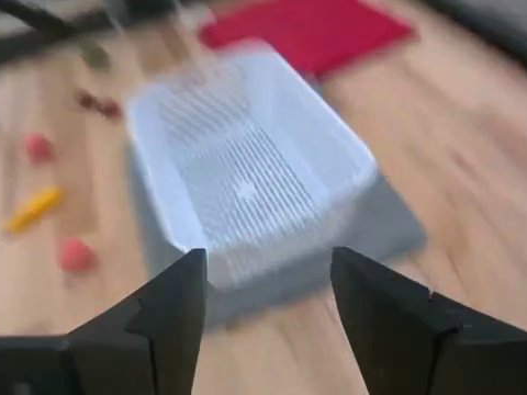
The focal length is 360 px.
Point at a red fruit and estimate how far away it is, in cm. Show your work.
Pixel: (77, 257)
Opposite edges: (76, 238), (76, 271)
Size in pixels = 271 - 238 = 33 px
Physical size ≈ 2.9 cm
Depth = focal length × physical size / size in pixels = 360 × 2.9 / 33 = 31.6 cm
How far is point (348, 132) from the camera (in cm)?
25.7
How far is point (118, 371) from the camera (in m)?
0.045
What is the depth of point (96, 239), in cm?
34.3
